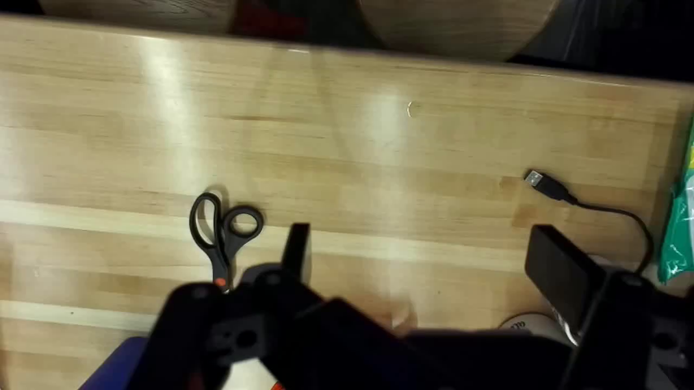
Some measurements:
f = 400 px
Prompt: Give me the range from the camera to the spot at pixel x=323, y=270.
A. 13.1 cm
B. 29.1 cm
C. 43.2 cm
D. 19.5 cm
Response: C

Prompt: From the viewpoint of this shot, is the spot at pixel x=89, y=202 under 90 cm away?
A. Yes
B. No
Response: A

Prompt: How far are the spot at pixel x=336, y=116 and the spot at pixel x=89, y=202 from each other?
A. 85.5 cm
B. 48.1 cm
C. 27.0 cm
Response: C

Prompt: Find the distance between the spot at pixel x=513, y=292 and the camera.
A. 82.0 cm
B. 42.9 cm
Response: B

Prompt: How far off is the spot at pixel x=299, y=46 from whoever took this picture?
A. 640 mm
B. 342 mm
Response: B

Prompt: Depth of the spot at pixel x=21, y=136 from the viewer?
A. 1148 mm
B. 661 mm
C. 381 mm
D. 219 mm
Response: C

